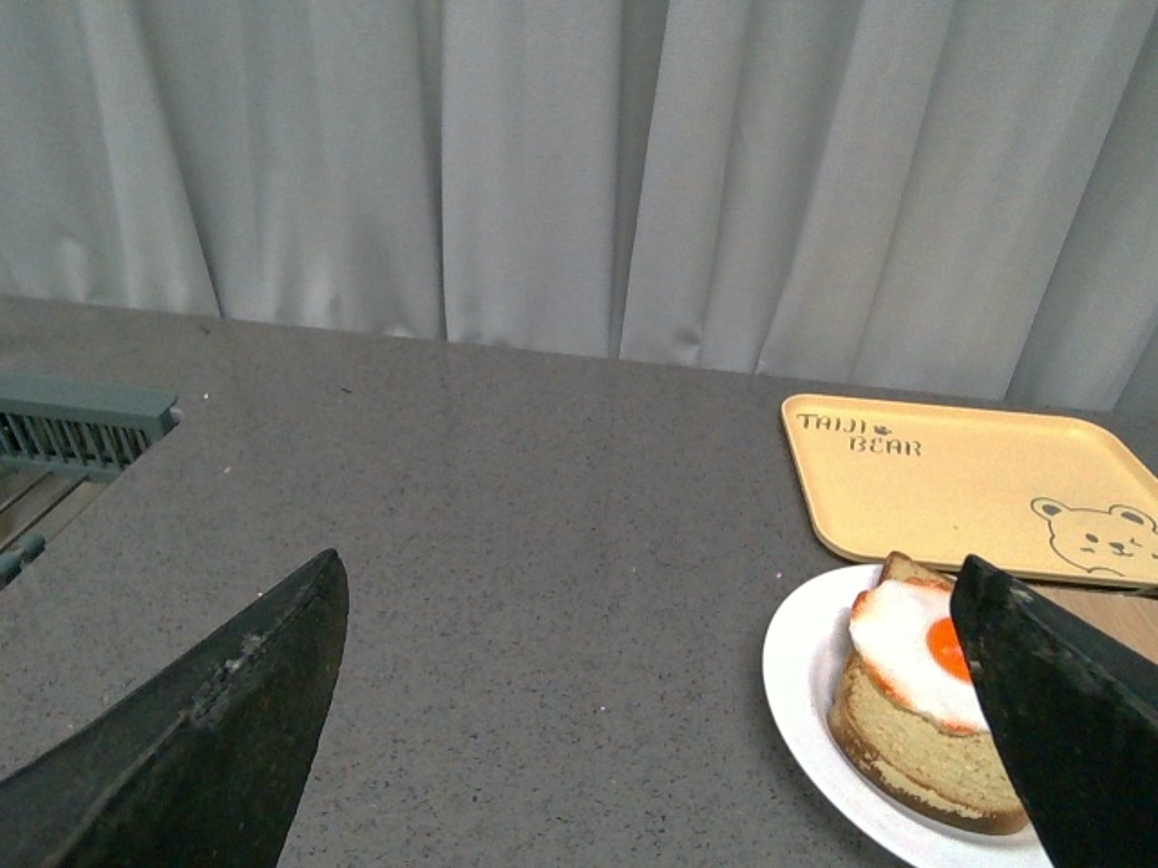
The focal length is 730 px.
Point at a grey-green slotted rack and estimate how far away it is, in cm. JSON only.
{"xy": [82, 433], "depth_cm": 64.9}
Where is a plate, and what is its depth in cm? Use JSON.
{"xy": [806, 695], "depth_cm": 39.1}
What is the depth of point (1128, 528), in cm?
56.3
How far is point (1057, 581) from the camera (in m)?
0.511
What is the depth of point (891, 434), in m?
0.659
